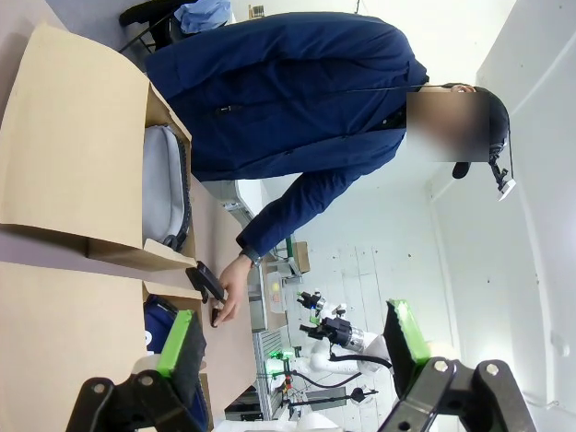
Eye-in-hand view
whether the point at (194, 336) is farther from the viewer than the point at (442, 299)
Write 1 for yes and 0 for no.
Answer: 0
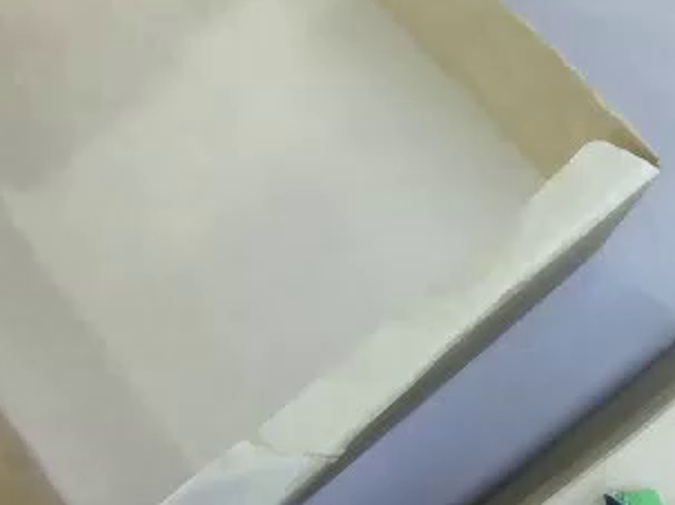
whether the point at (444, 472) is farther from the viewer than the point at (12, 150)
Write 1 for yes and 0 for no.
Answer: 0
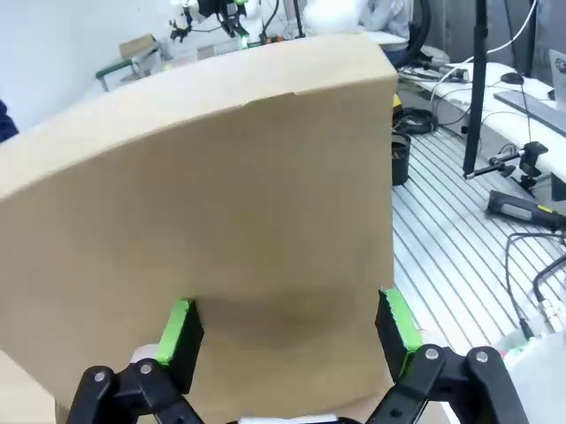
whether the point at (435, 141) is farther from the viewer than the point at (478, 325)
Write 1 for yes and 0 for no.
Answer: 1
